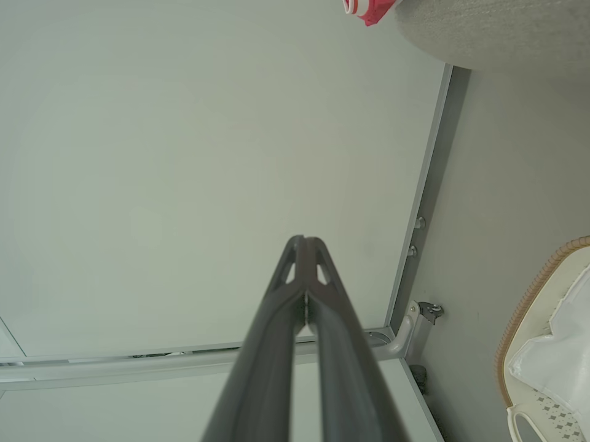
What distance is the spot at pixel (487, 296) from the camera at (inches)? 25.5in
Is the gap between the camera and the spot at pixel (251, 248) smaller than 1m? Yep
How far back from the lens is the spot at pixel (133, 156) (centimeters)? 67.1cm
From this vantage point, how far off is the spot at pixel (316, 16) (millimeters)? 573mm
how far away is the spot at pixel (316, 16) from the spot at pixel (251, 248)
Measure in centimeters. 55.7cm
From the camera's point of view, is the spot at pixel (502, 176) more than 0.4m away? Yep
